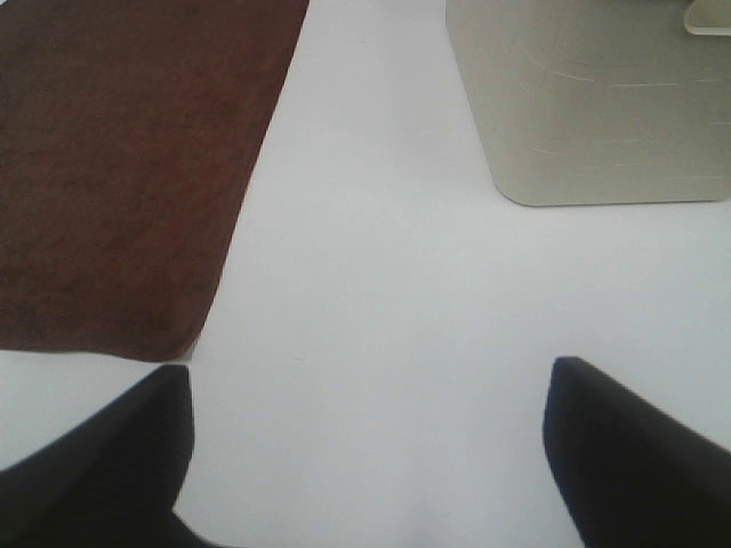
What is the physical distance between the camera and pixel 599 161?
42.2 cm

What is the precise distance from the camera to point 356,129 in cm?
51.3

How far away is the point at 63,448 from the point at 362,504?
10.24 inches

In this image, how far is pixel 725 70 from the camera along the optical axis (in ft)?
1.184

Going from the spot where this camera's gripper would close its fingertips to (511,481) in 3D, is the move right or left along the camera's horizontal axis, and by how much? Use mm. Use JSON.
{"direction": "right", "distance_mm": 83}

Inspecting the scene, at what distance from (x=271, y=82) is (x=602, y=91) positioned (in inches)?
12.07

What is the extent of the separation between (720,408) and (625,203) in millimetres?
174

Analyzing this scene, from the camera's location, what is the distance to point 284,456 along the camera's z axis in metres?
0.332

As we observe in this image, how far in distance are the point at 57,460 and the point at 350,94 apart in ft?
1.637

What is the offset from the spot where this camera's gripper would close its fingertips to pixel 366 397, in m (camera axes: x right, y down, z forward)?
(0.000, 0.058, 0.235)

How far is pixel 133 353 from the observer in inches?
14.52

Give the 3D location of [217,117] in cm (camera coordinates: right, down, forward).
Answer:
(-13.3, -12.3, 51.5)

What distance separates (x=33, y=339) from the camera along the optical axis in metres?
0.372

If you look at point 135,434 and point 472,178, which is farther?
point 472,178

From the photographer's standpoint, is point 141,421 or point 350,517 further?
point 350,517

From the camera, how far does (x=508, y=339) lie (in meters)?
0.386

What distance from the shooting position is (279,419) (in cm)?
34.5

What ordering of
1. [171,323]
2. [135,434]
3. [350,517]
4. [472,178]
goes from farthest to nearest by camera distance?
[472,178] → [171,323] → [350,517] → [135,434]

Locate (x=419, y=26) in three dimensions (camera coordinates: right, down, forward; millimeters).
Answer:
(59, -247, 622)

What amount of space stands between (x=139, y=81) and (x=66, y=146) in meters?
0.099

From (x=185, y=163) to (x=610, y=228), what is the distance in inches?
13.66

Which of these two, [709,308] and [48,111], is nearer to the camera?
[709,308]

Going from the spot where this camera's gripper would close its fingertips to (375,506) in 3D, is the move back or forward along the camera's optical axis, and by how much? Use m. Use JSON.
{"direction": "forward", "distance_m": 0.196}

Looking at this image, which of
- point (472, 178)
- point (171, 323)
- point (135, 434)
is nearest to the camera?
point (135, 434)

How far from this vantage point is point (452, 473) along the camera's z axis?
0.330 m

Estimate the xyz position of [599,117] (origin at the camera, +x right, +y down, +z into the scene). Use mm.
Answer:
(157, -92, 387)

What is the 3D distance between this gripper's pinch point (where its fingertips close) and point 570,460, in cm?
4.1
